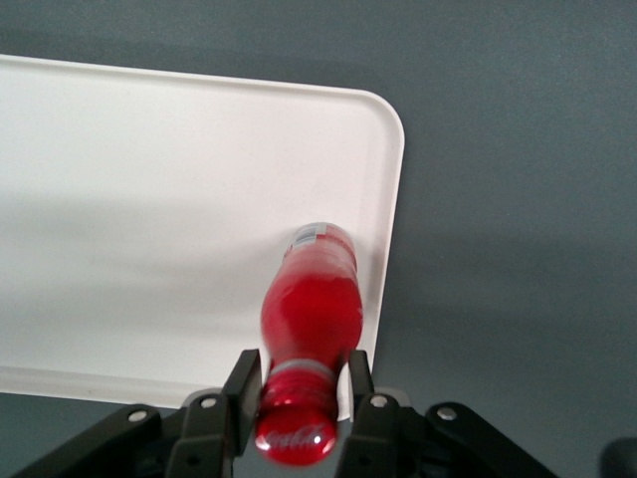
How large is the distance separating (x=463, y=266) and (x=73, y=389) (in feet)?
1.14

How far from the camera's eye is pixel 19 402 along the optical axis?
1.112ft

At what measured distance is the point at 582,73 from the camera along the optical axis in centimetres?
26.8

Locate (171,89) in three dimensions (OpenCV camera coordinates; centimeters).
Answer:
(-10.8, -10.7, 27.0)

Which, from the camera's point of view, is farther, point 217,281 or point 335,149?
point 217,281

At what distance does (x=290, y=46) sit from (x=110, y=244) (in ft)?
0.67

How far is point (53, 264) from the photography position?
11.97 inches

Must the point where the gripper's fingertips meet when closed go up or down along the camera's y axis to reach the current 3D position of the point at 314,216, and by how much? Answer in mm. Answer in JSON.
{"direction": "up", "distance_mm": 71}

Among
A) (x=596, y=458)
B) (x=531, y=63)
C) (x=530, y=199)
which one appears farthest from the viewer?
(x=596, y=458)

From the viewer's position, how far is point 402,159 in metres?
0.28

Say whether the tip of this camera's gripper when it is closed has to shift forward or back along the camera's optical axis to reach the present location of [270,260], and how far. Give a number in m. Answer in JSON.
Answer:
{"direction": "forward", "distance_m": 0.148}

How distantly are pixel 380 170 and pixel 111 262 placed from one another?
0.730 ft

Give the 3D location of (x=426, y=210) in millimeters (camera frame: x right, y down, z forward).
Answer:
(79, -22, 294)

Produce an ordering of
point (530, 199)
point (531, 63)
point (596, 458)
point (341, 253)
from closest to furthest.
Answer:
point (341, 253) < point (531, 63) < point (530, 199) < point (596, 458)

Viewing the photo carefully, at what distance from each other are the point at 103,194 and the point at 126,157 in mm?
35

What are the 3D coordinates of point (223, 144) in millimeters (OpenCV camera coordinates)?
(-73, -69, 280)

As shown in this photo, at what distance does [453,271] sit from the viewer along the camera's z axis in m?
0.31

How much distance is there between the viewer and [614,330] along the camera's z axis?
0.32m

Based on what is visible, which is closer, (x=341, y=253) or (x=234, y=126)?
(x=341, y=253)

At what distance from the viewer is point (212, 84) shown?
0.27 m

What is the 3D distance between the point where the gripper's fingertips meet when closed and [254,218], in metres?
0.16

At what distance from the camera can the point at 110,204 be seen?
0.957 feet

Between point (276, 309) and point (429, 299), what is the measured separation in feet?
0.59

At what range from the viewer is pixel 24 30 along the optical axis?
10.36 inches

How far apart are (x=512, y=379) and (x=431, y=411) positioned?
0.896 feet

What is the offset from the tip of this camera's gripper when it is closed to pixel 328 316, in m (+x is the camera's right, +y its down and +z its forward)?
(0.012, -0.021, 0.008)

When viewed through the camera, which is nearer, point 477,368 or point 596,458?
point 477,368
